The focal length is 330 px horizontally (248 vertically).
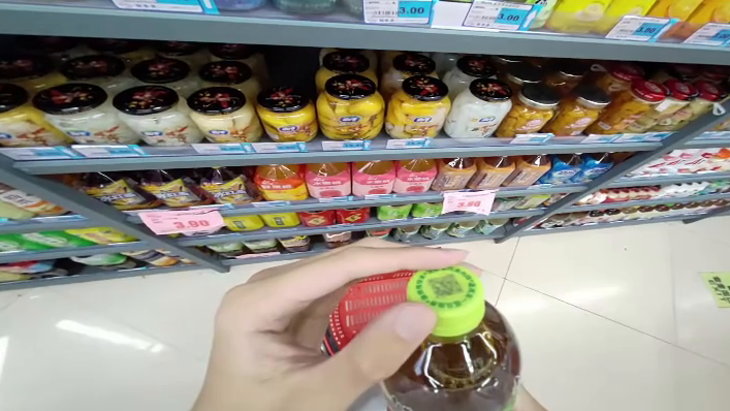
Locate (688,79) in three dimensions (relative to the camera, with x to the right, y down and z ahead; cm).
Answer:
(62.3, -31.4, 49.3)

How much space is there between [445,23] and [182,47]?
44.2 centimetres

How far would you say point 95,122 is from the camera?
49.3 centimetres

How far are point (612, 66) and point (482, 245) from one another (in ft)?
3.951

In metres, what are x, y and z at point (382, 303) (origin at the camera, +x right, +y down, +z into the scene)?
(0.083, 0.478, 1.368)

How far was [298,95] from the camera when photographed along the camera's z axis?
18.88 inches

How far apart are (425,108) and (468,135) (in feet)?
0.431

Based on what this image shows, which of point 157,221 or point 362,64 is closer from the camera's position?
point 362,64

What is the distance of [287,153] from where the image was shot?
564mm

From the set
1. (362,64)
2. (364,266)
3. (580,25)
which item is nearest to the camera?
(364,266)

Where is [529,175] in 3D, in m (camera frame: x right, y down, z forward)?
(0.412, -0.096, 0.766)

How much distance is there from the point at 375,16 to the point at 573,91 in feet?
1.394

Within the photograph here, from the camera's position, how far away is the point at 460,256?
0.455 feet

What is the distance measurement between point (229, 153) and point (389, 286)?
3.295ft

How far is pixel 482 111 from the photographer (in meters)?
0.482

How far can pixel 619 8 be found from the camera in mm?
282

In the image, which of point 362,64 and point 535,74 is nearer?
point 362,64

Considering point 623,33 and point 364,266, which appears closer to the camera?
point 364,266

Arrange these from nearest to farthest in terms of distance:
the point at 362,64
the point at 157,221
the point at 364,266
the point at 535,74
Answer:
the point at 364,266 < the point at 362,64 < the point at 535,74 < the point at 157,221

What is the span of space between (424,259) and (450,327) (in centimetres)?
3.1

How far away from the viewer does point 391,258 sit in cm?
13.7

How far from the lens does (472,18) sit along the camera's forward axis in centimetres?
28.8

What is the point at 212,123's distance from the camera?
497 millimetres
